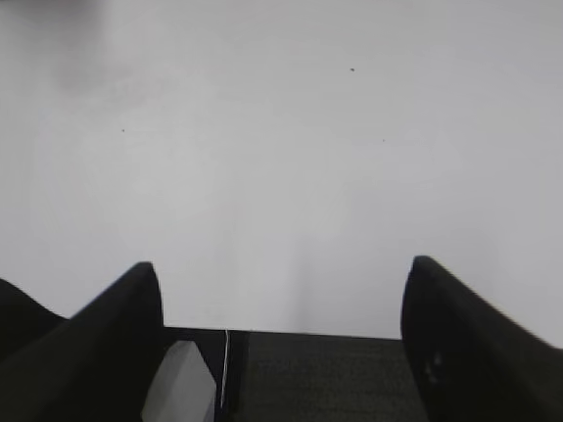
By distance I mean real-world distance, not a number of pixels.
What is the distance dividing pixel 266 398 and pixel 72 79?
75.6cm

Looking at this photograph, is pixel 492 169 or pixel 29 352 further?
pixel 492 169

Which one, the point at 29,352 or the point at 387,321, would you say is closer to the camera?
the point at 29,352

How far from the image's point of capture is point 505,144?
0.894 ft

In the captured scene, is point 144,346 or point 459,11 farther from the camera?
point 459,11

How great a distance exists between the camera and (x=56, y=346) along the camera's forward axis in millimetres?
83

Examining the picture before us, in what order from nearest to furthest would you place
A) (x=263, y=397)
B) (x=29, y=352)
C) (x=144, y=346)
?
(x=29, y=352)
(x=144, y=346)
(x=263, y=397)

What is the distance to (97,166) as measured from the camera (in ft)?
0.876

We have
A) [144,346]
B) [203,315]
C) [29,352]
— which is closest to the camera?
[29,352]

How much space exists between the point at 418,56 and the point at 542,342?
223 millimetres

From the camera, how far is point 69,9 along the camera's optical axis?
10.57 inches

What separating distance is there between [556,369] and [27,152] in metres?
0.269

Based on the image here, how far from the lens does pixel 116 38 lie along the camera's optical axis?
0.269m

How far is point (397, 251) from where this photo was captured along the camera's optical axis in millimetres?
269

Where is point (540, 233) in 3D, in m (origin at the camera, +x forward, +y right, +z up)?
(0.271, 0.146, -0.013)

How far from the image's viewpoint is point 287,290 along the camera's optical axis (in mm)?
266

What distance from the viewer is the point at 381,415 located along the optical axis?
897 millimetres

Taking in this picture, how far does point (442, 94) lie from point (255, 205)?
0.407 feet

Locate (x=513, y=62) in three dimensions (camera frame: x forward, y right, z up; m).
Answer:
(0.274, 0.134, 0.086)

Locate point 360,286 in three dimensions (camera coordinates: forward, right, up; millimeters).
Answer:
(267, 44, -42)

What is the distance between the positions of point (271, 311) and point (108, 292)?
0.170 meters

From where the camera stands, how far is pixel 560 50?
0.275 meters
